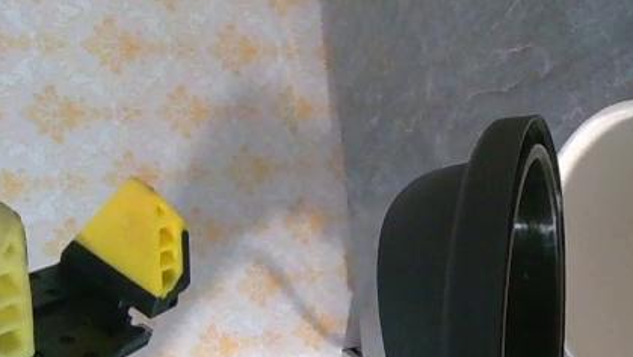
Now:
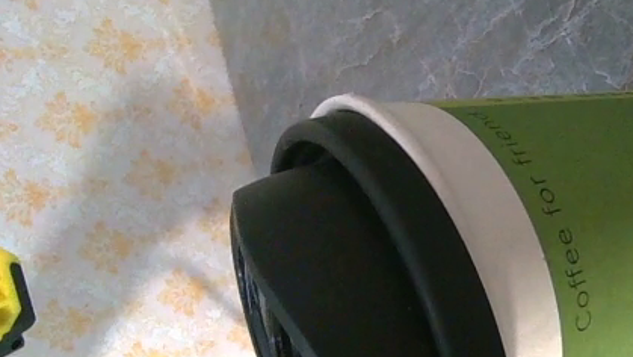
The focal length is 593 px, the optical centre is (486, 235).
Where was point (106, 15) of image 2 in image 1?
[231, 21]
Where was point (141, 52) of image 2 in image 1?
[255, 57]
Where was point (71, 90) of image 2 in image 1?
[191, 84]
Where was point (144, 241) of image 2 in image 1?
[232, 231]
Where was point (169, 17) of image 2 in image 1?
[285, 28]
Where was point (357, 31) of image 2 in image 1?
[500, 61]
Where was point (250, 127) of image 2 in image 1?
[349, 137]
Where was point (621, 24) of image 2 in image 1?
out of view
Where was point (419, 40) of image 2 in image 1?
[570, 76]
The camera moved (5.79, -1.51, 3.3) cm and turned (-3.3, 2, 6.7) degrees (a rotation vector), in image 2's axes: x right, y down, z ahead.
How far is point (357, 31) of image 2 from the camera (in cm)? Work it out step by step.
In image 1: (500, 61)
Lens distortion: small
Corrected for the turn = (500, 61) rotated by (3.3, -2, -6.7) degrees = (457, 24)
Shift in x = 457 - 357 = 100 px
Pixels from centre = 457 - 486 = -29 px
Depth = (focal length * move right - pixels from centre * move ahead) / shift = (593 * 5.79 - (-29) * 3.3) / 100 = (3433.47 - (-95.7)) / 100 = 3529.17 / 100 = 35.3 cm
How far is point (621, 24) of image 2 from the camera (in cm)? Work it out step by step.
In image 1: out of view, so can't triangulate
Estimated depth ~ 19.1 cm
